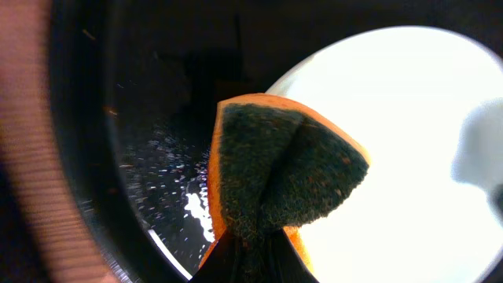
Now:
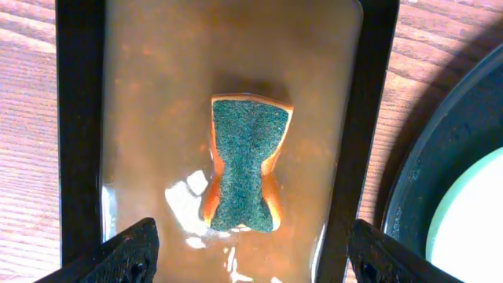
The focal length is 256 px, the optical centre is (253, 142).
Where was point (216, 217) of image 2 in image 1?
out of view
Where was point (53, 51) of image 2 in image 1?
out of view
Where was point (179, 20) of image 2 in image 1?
out of view
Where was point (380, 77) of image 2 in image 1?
out of view
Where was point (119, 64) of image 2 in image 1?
out of view
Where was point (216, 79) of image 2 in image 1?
out of view
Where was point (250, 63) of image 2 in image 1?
out of view
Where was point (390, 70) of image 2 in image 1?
out of view
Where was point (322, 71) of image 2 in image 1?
out of view
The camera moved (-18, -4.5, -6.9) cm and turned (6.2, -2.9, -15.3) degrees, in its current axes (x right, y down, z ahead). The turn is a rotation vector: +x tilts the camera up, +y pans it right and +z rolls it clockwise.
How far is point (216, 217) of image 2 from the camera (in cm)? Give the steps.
In image 1: out of view, so can't triangulate
Depth by eye ≈ 17.1 cm
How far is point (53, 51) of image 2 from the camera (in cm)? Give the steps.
In image 1: out of view, so can't triangulate
Depth by eye ≈ 17.8 cm
